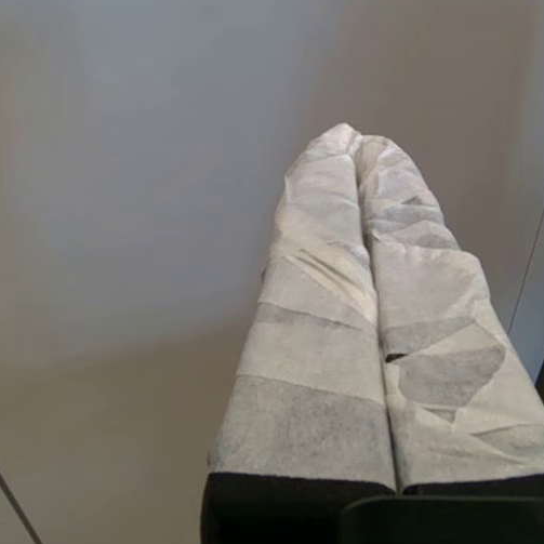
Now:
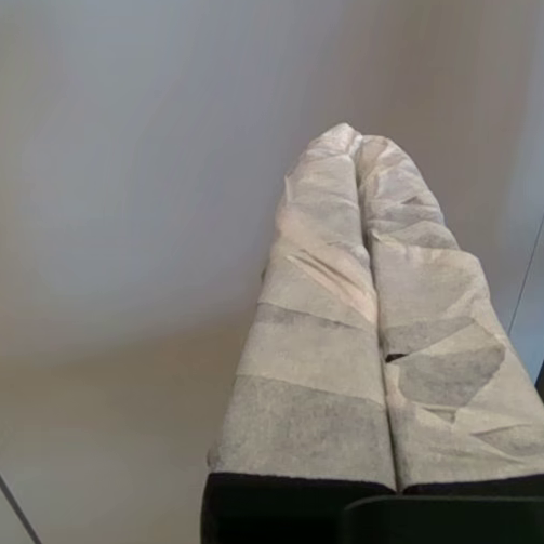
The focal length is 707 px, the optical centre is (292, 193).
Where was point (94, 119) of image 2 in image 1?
out of view
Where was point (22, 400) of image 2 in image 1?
out of view
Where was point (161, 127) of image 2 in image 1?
out of view
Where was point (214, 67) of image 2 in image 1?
out of view
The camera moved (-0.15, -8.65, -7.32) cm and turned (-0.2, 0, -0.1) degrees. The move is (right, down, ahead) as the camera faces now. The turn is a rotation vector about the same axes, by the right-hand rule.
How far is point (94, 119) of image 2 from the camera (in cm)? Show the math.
Match in image 1: out of view, so can't triangulate
Depth by eye ≈ 36.2 cm
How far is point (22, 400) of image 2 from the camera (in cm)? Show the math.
Match in image 1: out of view, so can't triangulate
Depth by eye ≈ 47.6 cm
